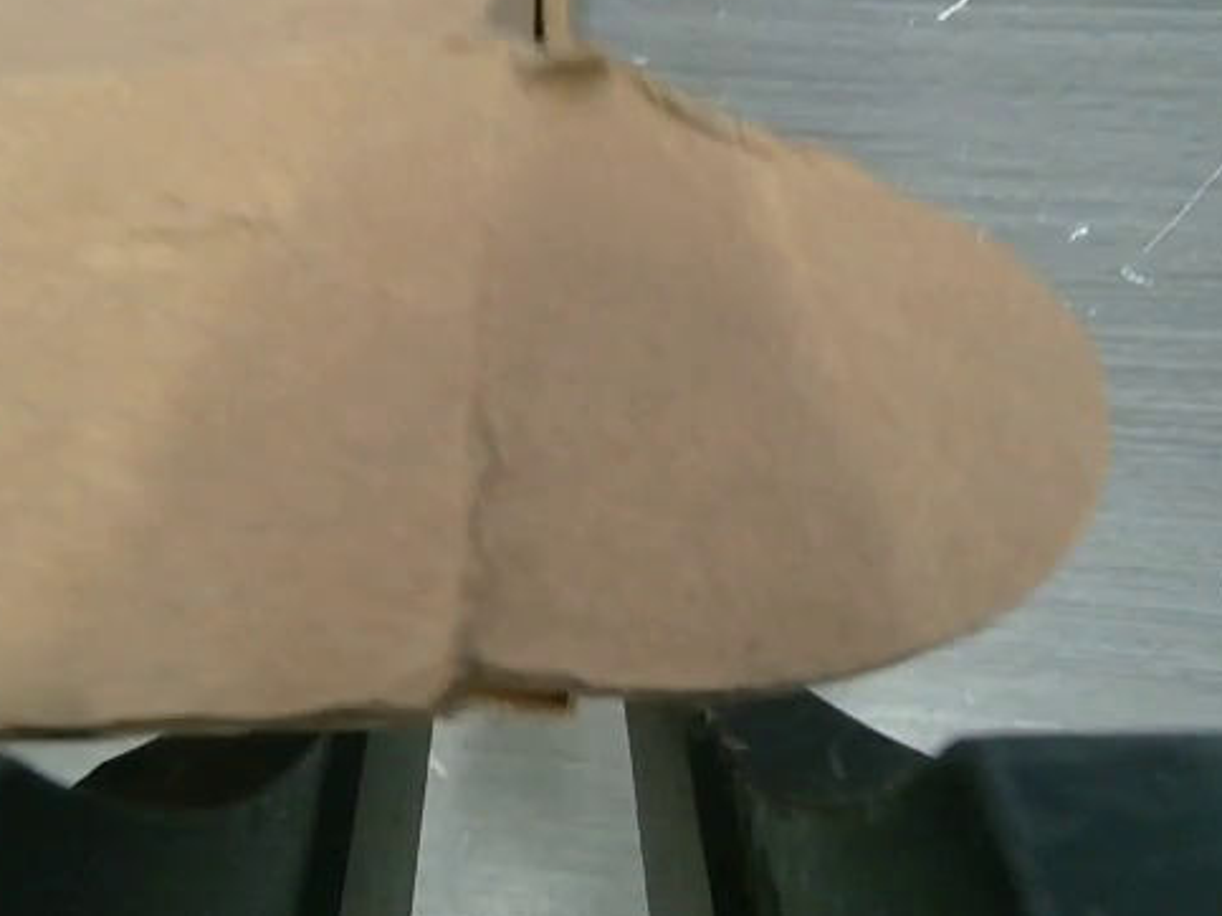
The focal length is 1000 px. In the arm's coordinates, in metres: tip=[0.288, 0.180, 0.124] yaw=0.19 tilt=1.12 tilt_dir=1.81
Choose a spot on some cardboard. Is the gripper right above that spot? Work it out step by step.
Cardboard: at (254, 337)
Spot straight below the gripper: (520, 575)
Gap right in the picture ≈ -0.007 m
Gap up in the picture ≈ 0.004 m
Picture right, in the arm's axes = (cos(yaw), sin(yaw)) = (cos(0.19), sin(0.19)) = (0.982, 0.189)
Picture up, in the arm's axes = (-sin(yaw), cos(yaw)) = (-0.189, 0.982)
Move = gap right × picture right + gap up × picture up = -0.007 × (0.982, 0.189) + 0.004 × (-0.189, 0.982) = (-0.008, 0.003) m
Goal = tip + move = (0.288, 0.180) + (-0.008, 0.003) = (0.280, 0.183) m
Length of the move = √((-0.008)² + 0.003²) = 0.009 m
Lined up (within 0.02 m)? 0.009 < 0.02, so yes
